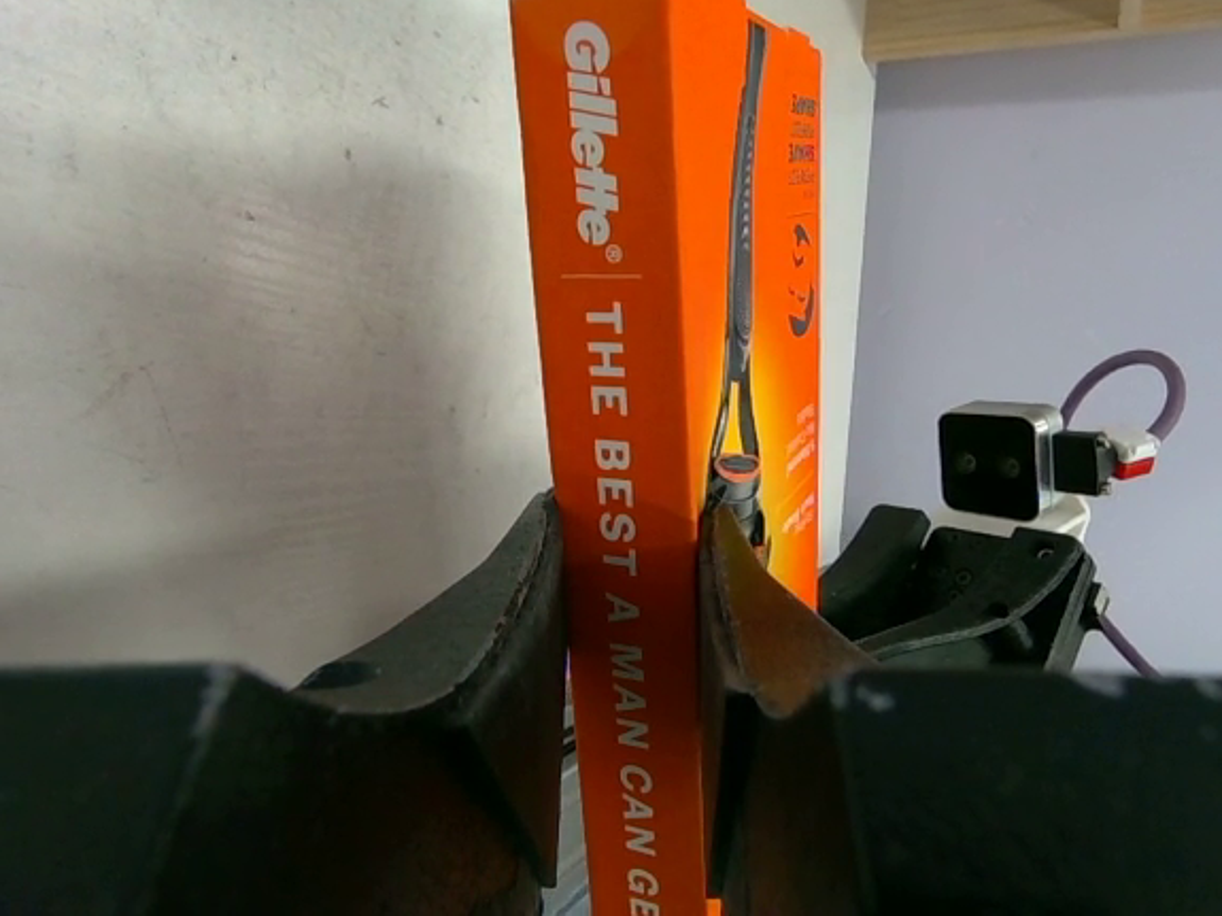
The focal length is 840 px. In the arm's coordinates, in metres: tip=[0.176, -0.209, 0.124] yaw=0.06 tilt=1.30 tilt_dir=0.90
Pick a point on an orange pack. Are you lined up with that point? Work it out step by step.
Orange pack: pixel (670, 107)
Spot straight below the gripper: (218, 469)
Offset right in the image ≈ -0.032 m (measured in the arm's xy plane; from this camera angle, the point appears right of the landing spot)
Offset up in the image ≈ 0.060 m
Image right, in the arm's axes = (cos(yaw), sin(yaw)) = (cos(0.06), sin(0.06)) = (0.998, 0.060)
Image up, in the arm's axes = (-sin(yaw), cos(yaw)) = (-0.060, 0.998)
Move = offset right × image right + offset up × image up = -0.032 × (0.998, 0.060) + 0.060 × (-0.060, 0.998) = (-0.036, 0.058) m
Target = tip + move = (0.176, -0.209) + (-0.036, 0.058) = (0.140, -0.151) m
Length of the move = √((-0.036)² + 0.058²) = 0.068 m
Lined up (within 0.02 m)? 0.068 ≥ 0.02, so no
